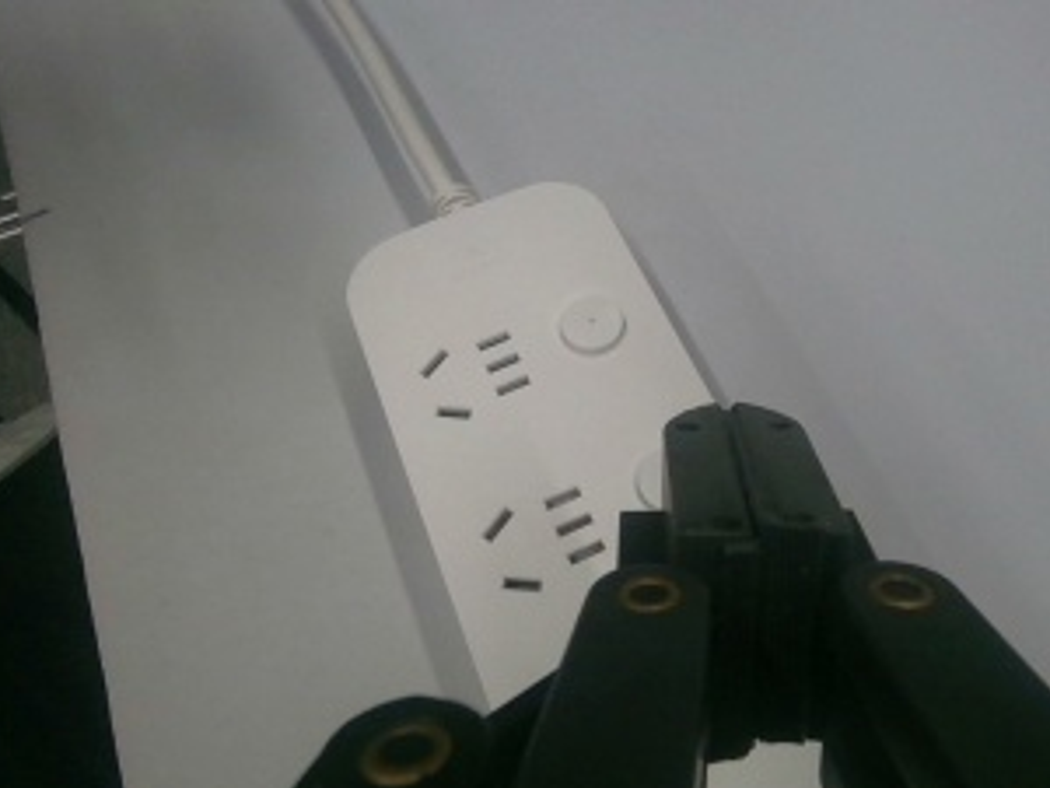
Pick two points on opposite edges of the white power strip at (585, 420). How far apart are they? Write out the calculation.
Real size: about 6.7 cm
Endpoints: (408, 480), (700, 383)
Apparent size = sqrt((700 - 408)^2 + (480 - 383)^2) = 308 px
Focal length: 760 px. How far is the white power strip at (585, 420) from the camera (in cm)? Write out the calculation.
Depth = focal length * real size / apparent size = 760 * 6.7 / 308 = 16.5 cm
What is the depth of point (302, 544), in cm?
18.9
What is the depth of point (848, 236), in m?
0.224
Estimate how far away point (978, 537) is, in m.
0.186
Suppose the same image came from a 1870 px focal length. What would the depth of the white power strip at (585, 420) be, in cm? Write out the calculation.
Depth = focal length * real size / apparent size = 1870 * 6.7 / 308 = 40.7 cm
